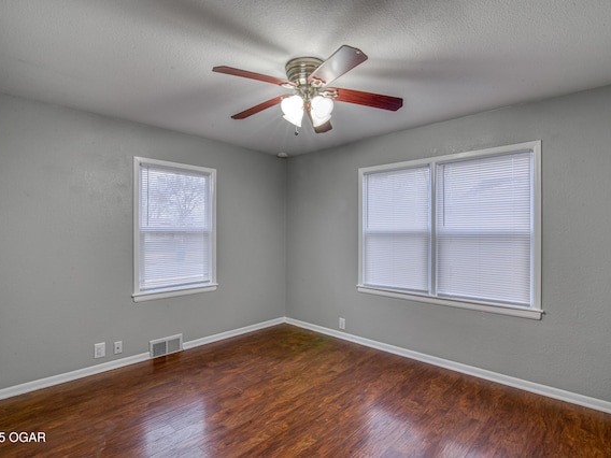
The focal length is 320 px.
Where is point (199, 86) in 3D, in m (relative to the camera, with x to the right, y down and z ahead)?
(-0.84, -1.13, 2.54)

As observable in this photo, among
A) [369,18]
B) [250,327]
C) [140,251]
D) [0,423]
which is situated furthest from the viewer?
[250,327]

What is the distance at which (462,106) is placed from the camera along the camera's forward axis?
2.91 meters

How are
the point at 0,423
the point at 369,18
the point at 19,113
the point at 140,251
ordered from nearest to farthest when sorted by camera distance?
the point at 369,18
the point at 0,423
the point at 19,113
the point at 140,251

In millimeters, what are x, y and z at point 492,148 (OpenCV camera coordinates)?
(1758, -754, 2980)

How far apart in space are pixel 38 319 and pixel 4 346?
277 millimetres

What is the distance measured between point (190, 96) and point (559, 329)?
12.1 feet

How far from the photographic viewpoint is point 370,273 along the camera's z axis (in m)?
3.95

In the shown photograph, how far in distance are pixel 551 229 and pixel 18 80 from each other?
4428mm

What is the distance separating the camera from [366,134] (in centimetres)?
380

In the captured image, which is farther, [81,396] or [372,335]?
[372,335]

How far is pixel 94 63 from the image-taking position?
7.29ft

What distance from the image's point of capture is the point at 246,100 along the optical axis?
280 centimetres

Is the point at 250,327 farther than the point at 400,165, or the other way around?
the point at 250,327

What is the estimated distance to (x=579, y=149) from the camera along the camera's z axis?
258 centimetres

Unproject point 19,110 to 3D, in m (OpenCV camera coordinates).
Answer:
(-2.44, -1.01, 2.77)

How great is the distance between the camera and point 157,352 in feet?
11.6

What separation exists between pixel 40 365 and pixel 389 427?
300 centimetres

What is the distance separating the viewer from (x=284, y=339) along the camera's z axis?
13.6 feet

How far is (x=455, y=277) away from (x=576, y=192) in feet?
4.08

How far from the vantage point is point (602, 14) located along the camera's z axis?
1664mm

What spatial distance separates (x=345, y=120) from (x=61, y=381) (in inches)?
144
